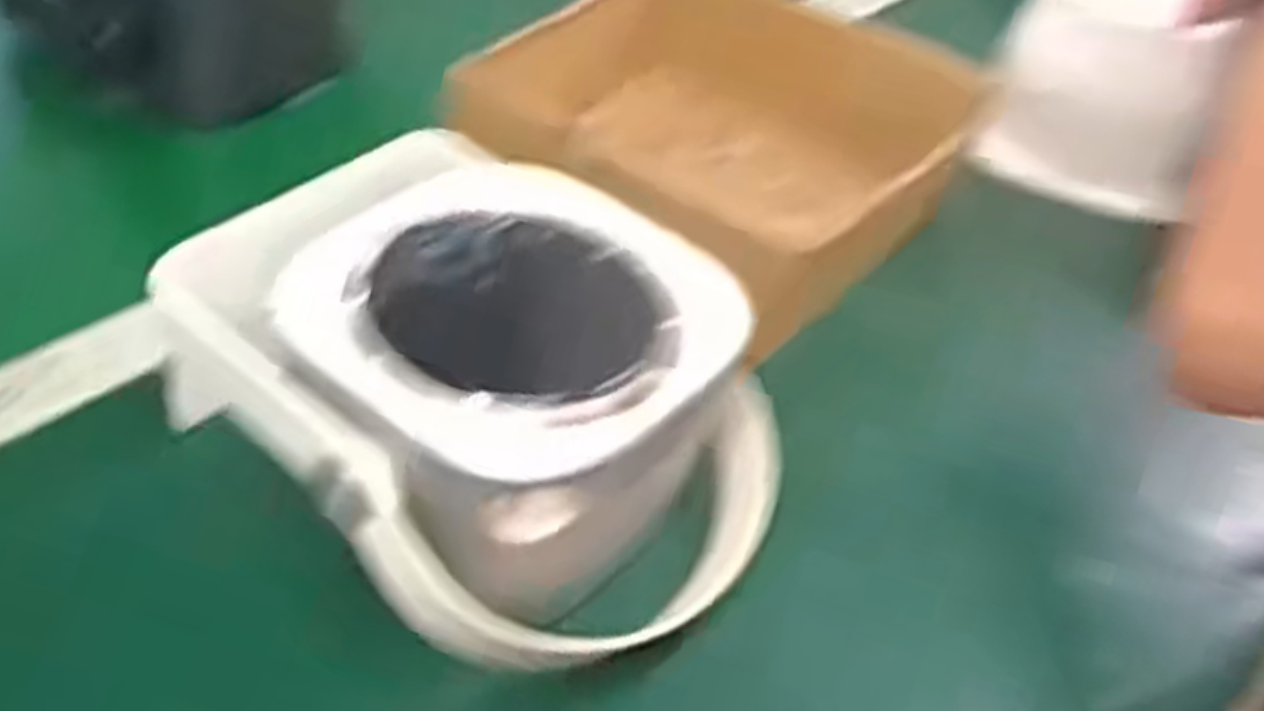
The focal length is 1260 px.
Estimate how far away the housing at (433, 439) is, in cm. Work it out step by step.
Edges: (164, 407), (774, 411)
True span ~ 22.6 cm
Span in pixels = sqrt((774 - 164)**2 + (411 - 407)**2) = 610 px
Distance from the camera = focal length * true span / span in pixels = 1260 * 22.6 / 610 = 46.7 cm
